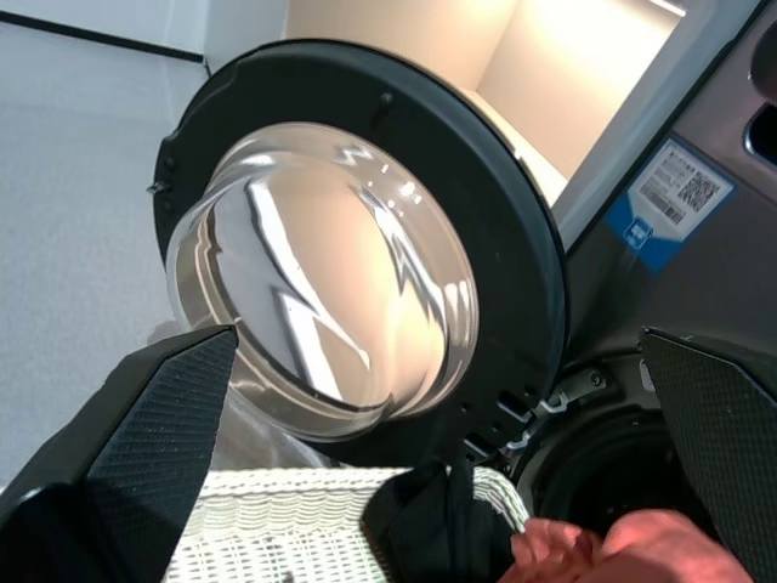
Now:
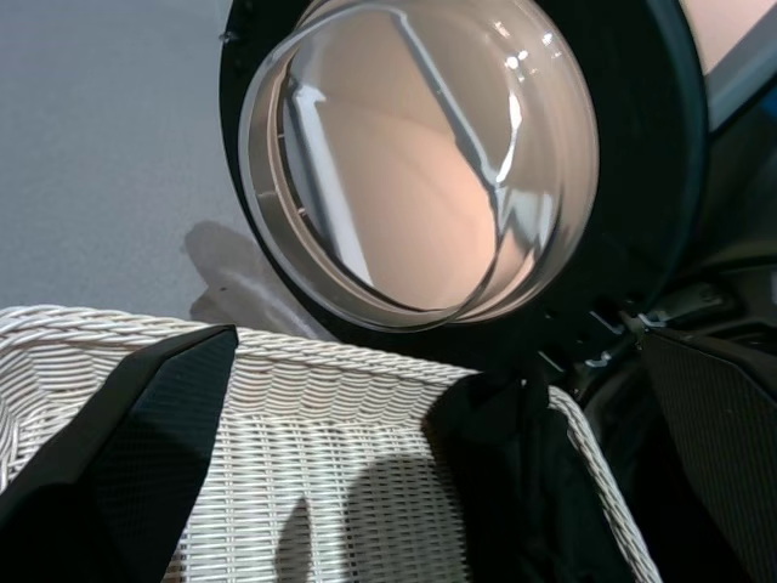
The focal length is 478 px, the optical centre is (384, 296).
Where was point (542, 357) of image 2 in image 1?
[466, 445]
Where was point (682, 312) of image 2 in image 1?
[579, 395]
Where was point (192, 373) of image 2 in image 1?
on the gripper
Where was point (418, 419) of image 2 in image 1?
[355, 521]
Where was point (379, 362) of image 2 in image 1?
[305, 480]
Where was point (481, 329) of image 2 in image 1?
[411, 424]
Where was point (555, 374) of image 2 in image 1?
[482, 459]
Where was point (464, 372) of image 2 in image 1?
[391, 472]
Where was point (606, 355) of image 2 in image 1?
[527, 434]
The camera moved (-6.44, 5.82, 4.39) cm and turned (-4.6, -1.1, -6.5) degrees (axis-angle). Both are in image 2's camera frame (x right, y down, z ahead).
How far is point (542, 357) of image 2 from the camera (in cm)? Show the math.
Match in image 1: (466, 445)
Lens distortion: small
Without the rotation = (466, 445) rotated by (4.6, 1.1, 6.5) degrees = (459, 413)
Parallax in x = 459 - 542 = -83 px
Pixels from centre = 459 - 384 = 75 px
Depth = (focal length × move right - pixels from centre × move ahead) / parallax = (478 × (-6.44) - 75 × 4.39) / (-83) = (-3078.32 - 329.25) / (-83) = -3407.57 / (-83) = 41.1 cm
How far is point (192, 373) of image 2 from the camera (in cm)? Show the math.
Match in image 1: it moves with the camera, so can't triangulate
Depth by eye ≈ 8.8 cm
